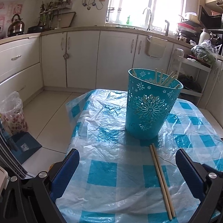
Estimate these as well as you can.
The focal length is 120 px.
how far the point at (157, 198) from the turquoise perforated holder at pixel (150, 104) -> Roughly 202 mm in a straight line.
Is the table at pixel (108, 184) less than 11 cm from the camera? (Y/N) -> N
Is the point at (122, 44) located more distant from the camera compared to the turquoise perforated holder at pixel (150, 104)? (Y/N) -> Y
